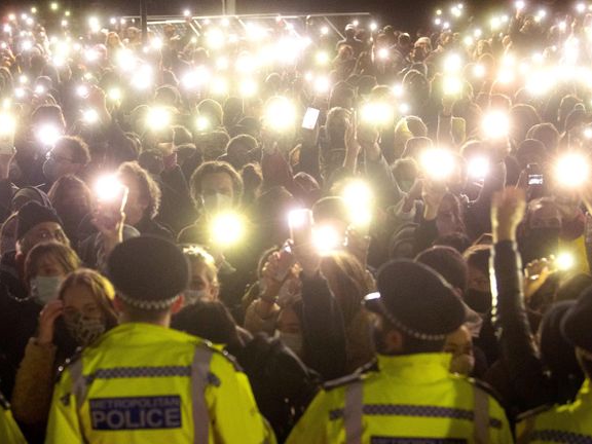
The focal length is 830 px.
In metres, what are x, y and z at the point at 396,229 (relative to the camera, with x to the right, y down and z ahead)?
(0.82, 0.06, 6.81)

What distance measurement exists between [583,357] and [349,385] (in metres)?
0.85

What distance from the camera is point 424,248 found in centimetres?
601

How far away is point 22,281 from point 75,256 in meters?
0.55

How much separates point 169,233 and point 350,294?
102 inches

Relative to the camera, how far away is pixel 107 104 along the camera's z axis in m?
10.9

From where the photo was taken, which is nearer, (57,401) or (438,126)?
(57,401)

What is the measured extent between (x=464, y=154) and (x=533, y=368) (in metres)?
4.93

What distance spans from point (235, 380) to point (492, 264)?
1.20 m

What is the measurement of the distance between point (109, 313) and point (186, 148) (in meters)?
4.55

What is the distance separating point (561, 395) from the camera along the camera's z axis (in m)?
3.30

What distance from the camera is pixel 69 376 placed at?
10.4ft

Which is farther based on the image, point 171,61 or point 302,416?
point 171,61

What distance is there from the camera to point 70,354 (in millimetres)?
3846

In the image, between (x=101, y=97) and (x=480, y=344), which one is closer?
(x=480, y=344)

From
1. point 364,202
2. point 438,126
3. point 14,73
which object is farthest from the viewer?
point 14,73

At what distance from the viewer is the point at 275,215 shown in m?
6.69

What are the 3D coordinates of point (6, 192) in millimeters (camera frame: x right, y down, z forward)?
(-2491, -252, 7125)

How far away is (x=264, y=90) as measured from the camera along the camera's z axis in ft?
41.4

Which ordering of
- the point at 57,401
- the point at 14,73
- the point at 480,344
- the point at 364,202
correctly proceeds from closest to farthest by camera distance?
the point at 57,401
the point at 480,344
the point at 364,202
the point at 14,73

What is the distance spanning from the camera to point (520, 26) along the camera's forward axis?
16.0m

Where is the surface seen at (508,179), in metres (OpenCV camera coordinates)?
(2.00, -0.40, 7.89)

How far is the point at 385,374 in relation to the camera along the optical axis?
3.17m
